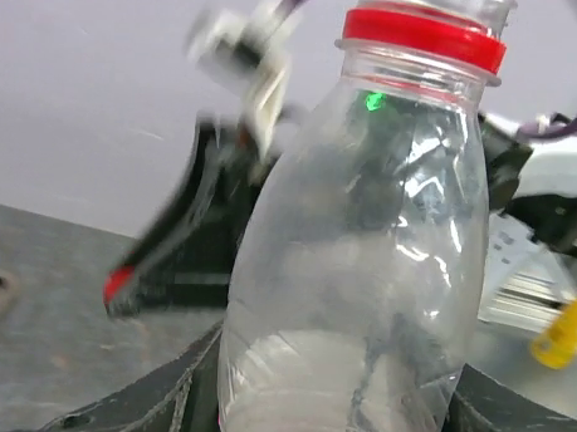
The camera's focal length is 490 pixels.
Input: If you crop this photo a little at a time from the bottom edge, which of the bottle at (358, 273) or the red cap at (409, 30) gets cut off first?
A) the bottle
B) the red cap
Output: A
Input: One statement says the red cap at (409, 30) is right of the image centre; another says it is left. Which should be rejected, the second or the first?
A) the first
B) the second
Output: B
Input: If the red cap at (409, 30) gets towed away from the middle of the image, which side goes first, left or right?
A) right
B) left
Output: A
